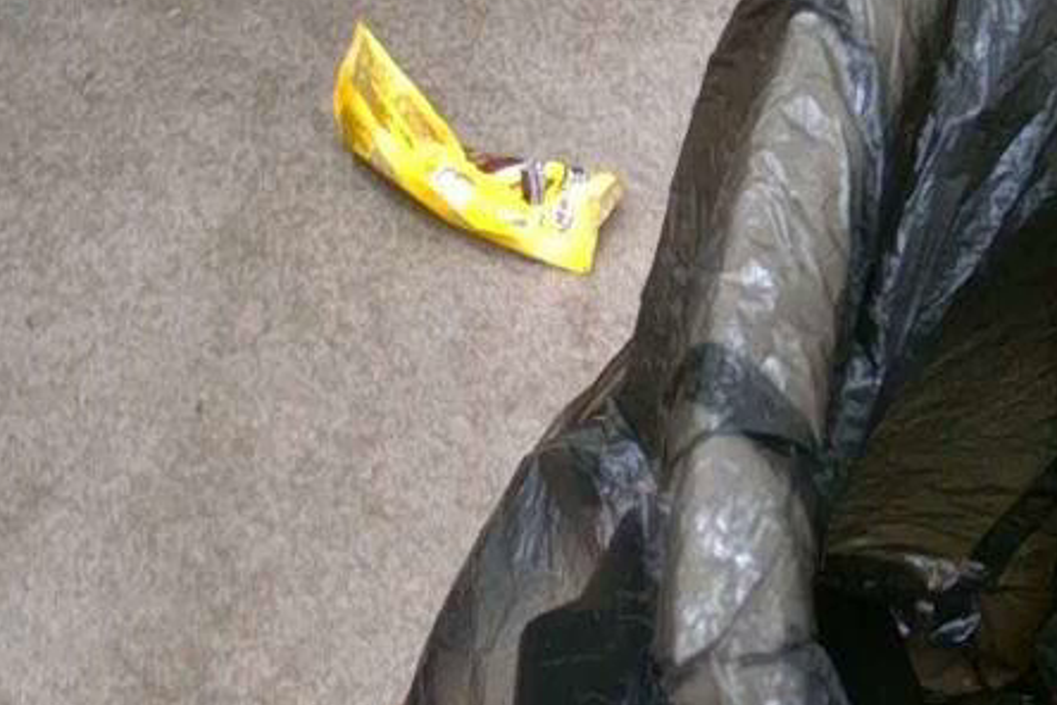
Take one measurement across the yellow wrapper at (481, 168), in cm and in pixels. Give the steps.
Real size ≈ 17.4 cm
Edge pixels: (335, 80), (596, 238)
Size in pixels = sqrt((596 - 335)^2 + (238 - 80)^2) = 305 px
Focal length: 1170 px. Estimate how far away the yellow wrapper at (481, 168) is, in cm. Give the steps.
Distance from the camera = focal length * real size / size in pixels = 1170 * 17.4 / 305 = 66.7 cm
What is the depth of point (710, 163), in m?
0.132
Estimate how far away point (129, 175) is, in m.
0.693
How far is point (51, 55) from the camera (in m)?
0.756
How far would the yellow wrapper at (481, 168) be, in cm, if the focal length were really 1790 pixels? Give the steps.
Distance from the camera = focal length * real size / size in pixels = 1790 * 17.4 / 305 = 102.1 cm
